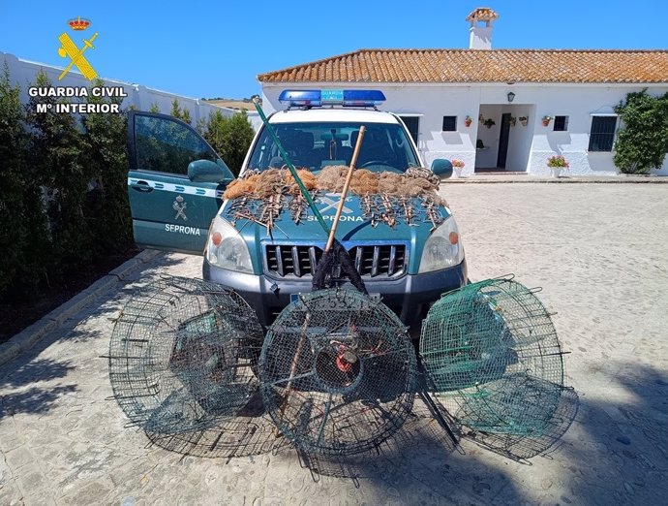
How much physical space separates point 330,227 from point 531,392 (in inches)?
75.5

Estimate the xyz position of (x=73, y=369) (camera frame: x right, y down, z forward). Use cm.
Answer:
(-219, 98, 345)

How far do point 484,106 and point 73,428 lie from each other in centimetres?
2039

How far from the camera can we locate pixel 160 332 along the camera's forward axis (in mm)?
2816

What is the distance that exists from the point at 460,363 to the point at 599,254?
5.37 meters

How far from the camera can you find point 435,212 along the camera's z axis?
323 centimetres

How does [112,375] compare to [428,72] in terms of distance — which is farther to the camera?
[428,72]

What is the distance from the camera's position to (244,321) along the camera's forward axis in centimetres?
271

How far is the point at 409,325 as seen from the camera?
291 cm

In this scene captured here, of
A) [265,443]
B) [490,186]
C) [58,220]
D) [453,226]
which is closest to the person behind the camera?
[265,443]

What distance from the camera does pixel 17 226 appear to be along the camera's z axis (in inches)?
162

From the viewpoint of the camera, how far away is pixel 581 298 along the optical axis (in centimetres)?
497

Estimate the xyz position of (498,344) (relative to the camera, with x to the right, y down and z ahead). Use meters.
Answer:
(1.11, 0.62, 2.78)

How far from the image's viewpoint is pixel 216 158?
446cm

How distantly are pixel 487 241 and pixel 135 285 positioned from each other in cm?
576

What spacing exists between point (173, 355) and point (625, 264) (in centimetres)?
657

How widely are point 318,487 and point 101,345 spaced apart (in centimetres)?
262

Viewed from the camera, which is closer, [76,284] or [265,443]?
[265,443]

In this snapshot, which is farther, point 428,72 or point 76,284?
point 428,72

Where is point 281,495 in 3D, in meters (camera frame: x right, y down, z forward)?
(-0.29, 1.33, 2.25)

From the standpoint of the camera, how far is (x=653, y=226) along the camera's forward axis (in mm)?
8773

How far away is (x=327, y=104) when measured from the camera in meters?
5.18

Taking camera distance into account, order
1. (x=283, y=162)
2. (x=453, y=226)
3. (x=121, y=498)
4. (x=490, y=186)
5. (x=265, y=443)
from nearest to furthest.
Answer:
(x=121, y=498)
(x=265, y=443)
(x=453, y=226)
(x=283, y=162)
(x=490, y=186)
